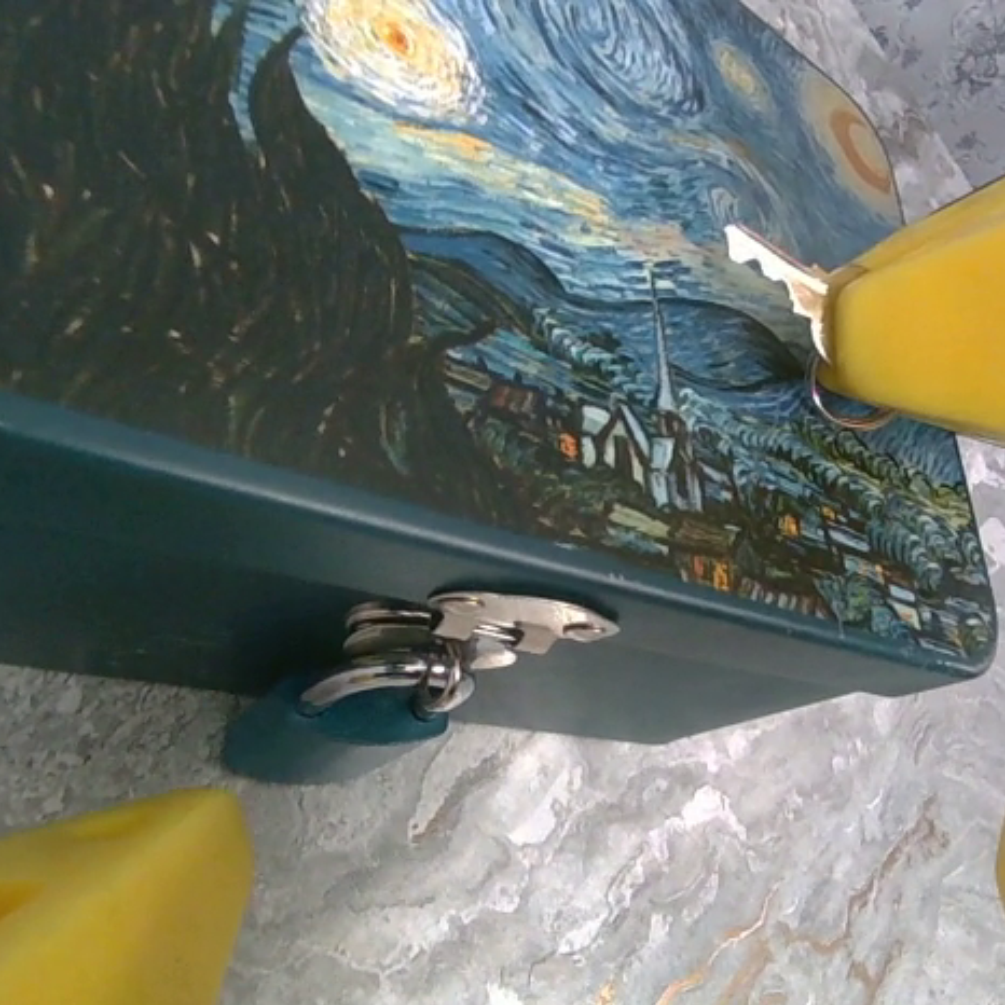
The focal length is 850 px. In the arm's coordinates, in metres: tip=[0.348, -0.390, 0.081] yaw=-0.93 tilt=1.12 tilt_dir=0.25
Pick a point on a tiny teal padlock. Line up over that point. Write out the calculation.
Tiny teal padlock: at (331, 734)
Going straight down, the gripper lands at: (386, 890)
Gap right in the picture ≈ -0.022 m
Gap up in the picture ≈ 0.015 m
Picture right, in the arm's axes = (cos(yaw), sin(yaw)) = (cos(-0.93), sin(-0.93)) = (0.598, -0.802)
Picture up, in the arm's axes = (-sin(yaw), cos(yaw)) = (0.802, 0.598)
Move = gap right · picture right + gap up · picture up = -0.022 · (0.598, -0.802) + 0.015 · (0.802, 0.598) = (-0.001, 0.027) m
Goal = tip + move = (0.348, -0.390) + (-0.001, 0.027) = (0.347, -0.363) m
Distance to move = √((-0.001)² + 0.027²) = 0.027 m
Lined up to begin with (within 0.02 m)? 0.027 ≥ 0.02, so no
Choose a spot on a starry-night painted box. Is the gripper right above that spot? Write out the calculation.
Starry-night painted box: at (449, 281)
Going straight down, the gripper lands at: (386, 890)
Gap right in the picture ≈ -0.036 m (measured in the arm's xy plane; from this camera angle, the point appears right of the landing spot)
Gap up in the picture ≈ 0.048 m
Picture right, in the arm's axes = (cos(yaw), sin(yaw)) = (cos(-0.93), sin(-0.93)) = (0.598, -0.802)
Picture up, in the arm's axes = (-sin(yaw), cos(yaw)) = (0.802, 0.598)
Move = gap right · picture right + gap up · picture up = -0.036 · (0.598, -0.802) + 0.048 · (0.802, 0.598) = (0.017, 0.058) m
Goal = tip + move = (0.348, -0.390) + (0.017, 0.058) = (0.365, -0.332) m
Distance to move = √(0.017² + 0.058²) = 0.060 m
Lined up (within 0.02 m)? 0.060 ≥ 0.02, so no
